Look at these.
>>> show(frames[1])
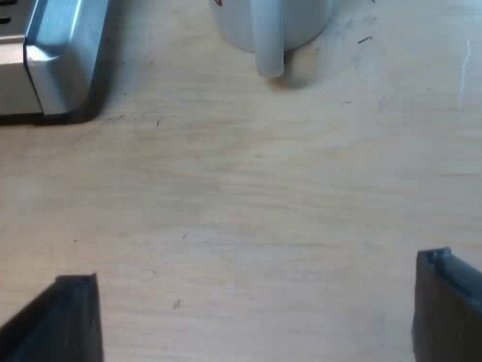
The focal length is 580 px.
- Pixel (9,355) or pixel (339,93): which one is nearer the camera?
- Pixel (9,355).
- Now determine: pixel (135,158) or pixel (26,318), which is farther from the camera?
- Pixel (135,158).
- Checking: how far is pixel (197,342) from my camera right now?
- About 11.1 in.
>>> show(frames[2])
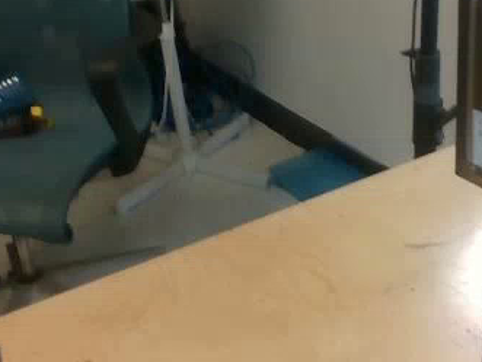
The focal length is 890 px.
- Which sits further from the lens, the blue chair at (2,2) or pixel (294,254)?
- The blue chair at (2,2).
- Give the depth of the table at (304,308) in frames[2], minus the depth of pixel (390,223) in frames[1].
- 15.3 in.
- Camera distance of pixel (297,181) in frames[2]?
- About 94.6 in.
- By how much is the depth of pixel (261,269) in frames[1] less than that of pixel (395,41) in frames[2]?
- 67.3 in.
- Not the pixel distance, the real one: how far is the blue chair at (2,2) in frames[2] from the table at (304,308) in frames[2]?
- About 45.2 in.
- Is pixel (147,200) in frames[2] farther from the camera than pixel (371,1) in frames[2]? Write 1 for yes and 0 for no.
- 1
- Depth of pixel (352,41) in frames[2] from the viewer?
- About 84.9 in.
